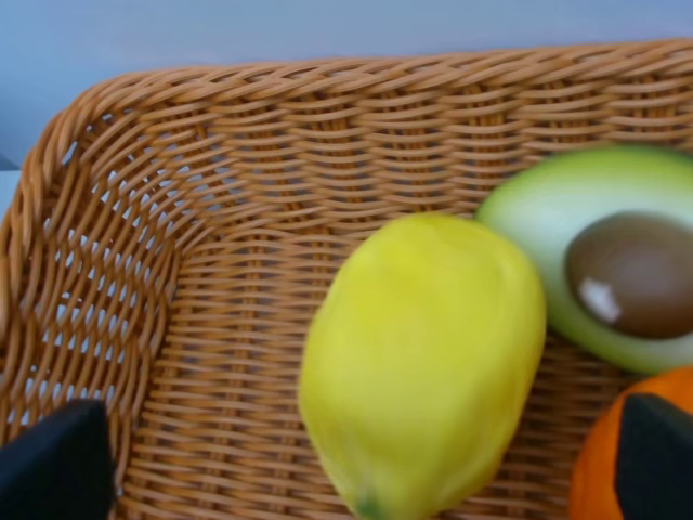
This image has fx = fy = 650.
The halved avocado near (606, 260): how do the jaws need to move on all three axes to get there? -> 6.3 centimetres right / 1.1 centimetres up / 5.8 centimetres forward
